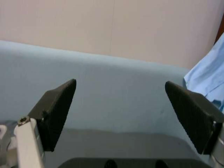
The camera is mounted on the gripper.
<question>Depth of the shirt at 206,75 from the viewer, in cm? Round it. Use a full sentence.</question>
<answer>Looking through the camera, the shirt at 206,75 is about 72 cm away.</answer>
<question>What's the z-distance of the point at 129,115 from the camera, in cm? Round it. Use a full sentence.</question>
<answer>Along the camera's viewing axis, the point at 129,115 is 79 cm out.</answer>
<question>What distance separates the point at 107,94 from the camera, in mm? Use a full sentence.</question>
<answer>The distance between the lens and the point at 107,94 is 762 mm.</answer>
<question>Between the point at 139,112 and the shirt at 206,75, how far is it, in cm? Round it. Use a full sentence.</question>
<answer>From the shirt at 206,75 to the point at 139,112 it is 46 cm.</answer>
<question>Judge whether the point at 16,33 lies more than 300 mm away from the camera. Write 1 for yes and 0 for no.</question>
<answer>1</answer>
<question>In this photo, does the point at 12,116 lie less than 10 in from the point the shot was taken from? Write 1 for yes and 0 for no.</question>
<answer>0</answer>
